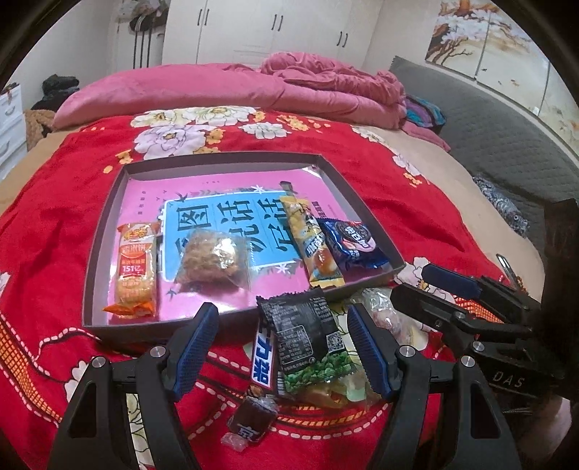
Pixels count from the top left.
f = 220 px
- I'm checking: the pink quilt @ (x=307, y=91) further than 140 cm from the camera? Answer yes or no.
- No
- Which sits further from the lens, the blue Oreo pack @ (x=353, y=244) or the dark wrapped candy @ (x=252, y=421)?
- The blue Oreo pack
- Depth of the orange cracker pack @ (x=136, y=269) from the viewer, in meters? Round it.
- 0.15 m
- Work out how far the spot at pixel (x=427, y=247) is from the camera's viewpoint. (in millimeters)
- 298 mm
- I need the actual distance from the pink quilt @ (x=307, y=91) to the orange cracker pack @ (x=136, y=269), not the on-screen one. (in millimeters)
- 714 mm
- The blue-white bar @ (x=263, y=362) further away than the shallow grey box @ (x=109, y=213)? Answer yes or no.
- No
